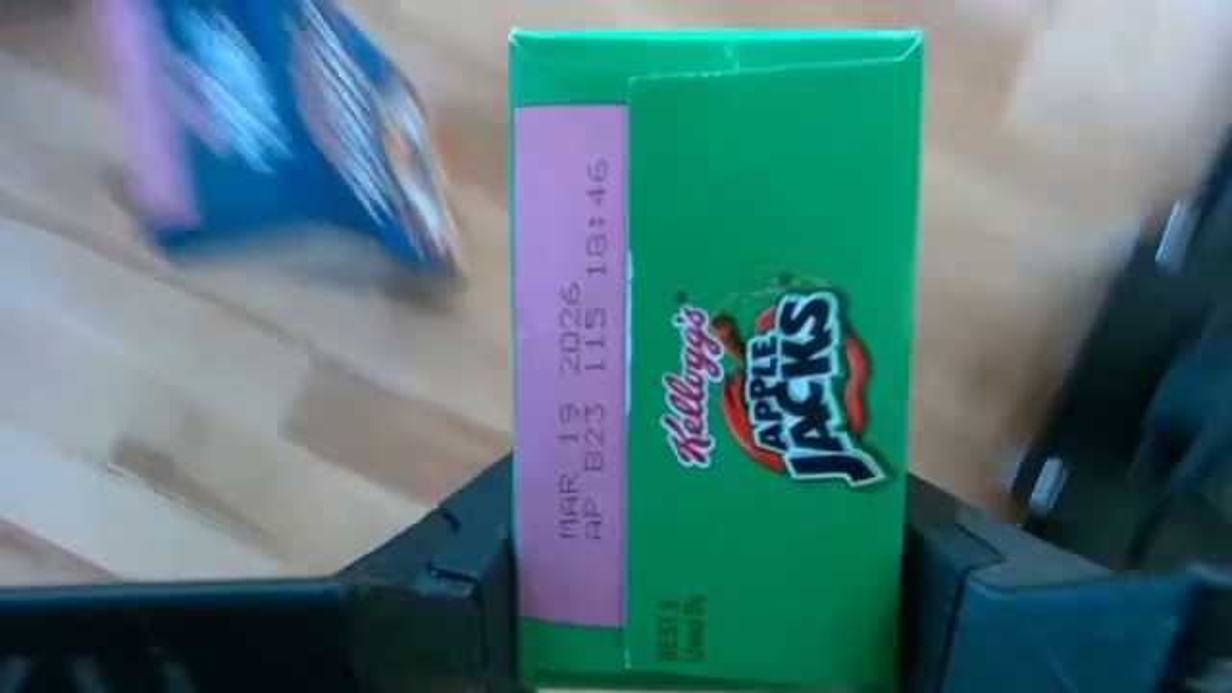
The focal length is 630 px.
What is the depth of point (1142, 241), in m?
0.250
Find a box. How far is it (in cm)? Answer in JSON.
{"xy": [717, 164], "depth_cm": 6.3}
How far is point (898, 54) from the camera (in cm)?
6.2
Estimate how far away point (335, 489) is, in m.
0.272
